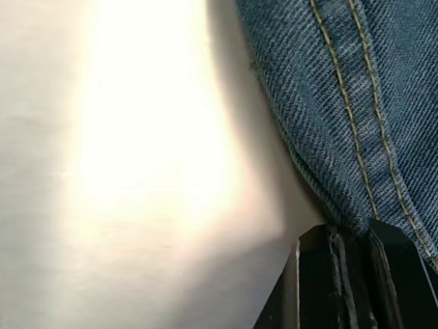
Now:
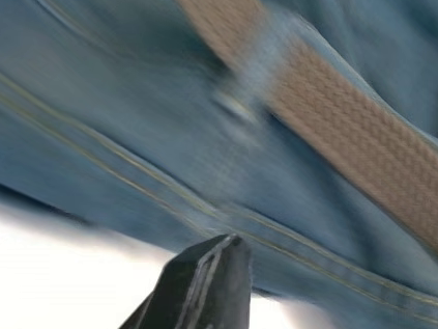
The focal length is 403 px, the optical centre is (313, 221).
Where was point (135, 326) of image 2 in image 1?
on the gripper
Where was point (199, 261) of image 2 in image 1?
on the gripper
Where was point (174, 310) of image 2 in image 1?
on the gripper
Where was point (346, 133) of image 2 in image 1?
out of view
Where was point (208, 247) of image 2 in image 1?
on the gripper
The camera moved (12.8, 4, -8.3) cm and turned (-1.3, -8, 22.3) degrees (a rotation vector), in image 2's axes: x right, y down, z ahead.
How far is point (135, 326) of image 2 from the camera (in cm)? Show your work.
Match in image 1: it moves with the camera, so can't triangulate
Estimated depth: about 6.4 cm
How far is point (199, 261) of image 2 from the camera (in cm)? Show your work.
Match in image 1: it moves with the camera, so can't triangulate
Estimated depth: about 7.5 cm
